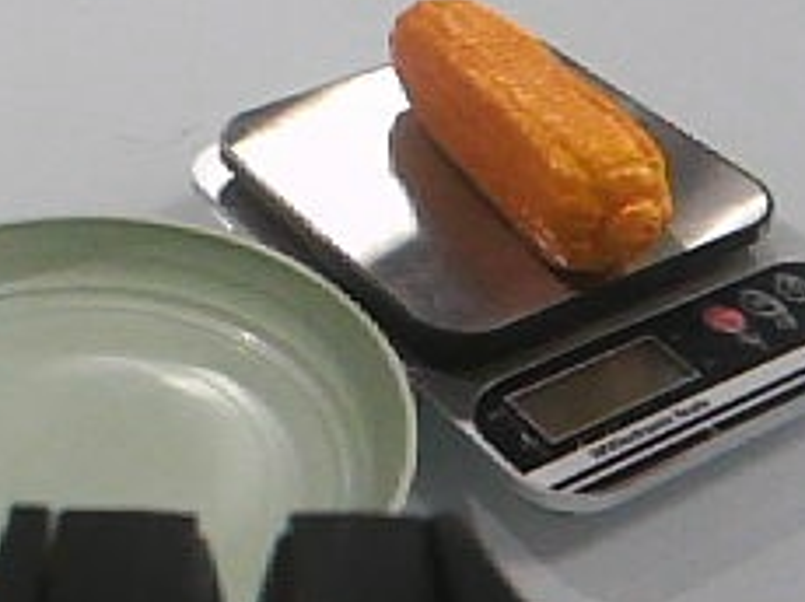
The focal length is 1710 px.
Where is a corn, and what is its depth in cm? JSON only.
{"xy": [537, 134], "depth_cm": 50.2}
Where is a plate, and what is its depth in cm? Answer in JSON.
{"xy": [40, 362], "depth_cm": 52.3}
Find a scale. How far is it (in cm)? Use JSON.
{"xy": [600, 386], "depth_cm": 48.5}
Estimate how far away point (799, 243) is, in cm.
54.2
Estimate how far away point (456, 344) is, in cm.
48.6
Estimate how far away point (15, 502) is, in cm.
48.7
